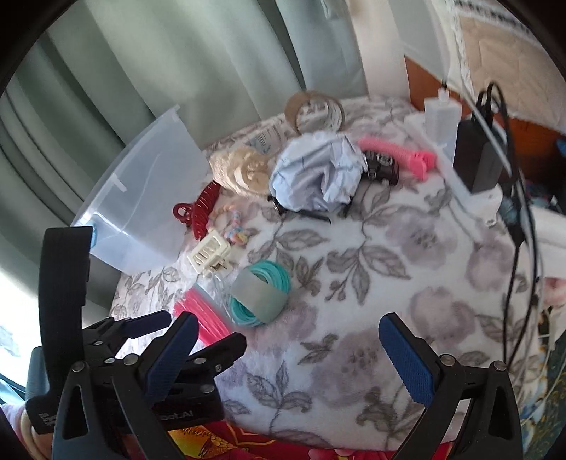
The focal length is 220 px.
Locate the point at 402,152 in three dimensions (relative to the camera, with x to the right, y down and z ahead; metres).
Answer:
(0.140, -0.116, 0.218)

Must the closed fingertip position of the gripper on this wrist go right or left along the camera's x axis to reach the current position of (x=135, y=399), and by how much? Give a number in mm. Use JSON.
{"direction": "left", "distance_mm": 48}

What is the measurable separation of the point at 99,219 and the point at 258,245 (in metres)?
0.208

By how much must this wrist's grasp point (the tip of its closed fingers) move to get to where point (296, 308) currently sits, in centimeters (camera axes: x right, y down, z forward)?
(0.8, 1.9, 6.6)

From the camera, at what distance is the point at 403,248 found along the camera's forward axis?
0.601 ft

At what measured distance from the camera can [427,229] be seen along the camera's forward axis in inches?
7.12

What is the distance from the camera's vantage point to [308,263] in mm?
217

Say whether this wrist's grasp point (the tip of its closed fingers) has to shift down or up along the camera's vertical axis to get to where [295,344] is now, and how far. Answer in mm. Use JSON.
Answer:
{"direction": "down", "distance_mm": 48}

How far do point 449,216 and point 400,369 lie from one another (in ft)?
0.581

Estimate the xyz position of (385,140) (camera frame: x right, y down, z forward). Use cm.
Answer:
(14.7, -16.0, 27.0)

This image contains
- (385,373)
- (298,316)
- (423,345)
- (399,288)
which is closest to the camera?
(423,345)

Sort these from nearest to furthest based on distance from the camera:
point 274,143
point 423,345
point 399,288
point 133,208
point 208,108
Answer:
1. point 423,345
2. point 399,288
3. point 133,208
4. point 274,143
5. point 208,108

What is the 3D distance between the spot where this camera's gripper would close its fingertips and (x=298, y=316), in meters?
0.067

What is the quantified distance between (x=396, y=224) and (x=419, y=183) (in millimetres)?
69

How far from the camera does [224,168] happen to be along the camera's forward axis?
27.0 cm

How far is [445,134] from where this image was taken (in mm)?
182

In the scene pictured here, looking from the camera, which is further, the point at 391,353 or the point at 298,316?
the point at 298,316

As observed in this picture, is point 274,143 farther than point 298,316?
Yes

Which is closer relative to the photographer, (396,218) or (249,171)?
(396,218)

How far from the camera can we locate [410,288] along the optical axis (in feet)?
0.532

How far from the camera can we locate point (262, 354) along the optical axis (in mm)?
184

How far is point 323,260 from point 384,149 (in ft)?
0.540

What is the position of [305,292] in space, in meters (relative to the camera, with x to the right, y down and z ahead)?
(0.018, 0.041, 0.201)

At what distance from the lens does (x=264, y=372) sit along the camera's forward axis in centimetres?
17.3

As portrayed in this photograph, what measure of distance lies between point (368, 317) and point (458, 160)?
17.7 centimetres

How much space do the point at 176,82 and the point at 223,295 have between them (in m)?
0.446

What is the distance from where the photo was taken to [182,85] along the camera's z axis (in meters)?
0.329
